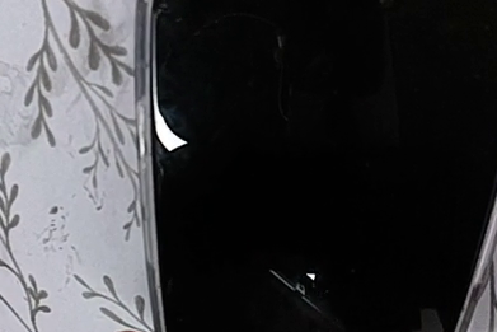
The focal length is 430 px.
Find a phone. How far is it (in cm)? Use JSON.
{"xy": [323, 201], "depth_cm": 8.4}
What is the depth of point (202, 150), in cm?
8.3
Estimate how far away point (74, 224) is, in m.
0.10
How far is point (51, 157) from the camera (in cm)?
9.9
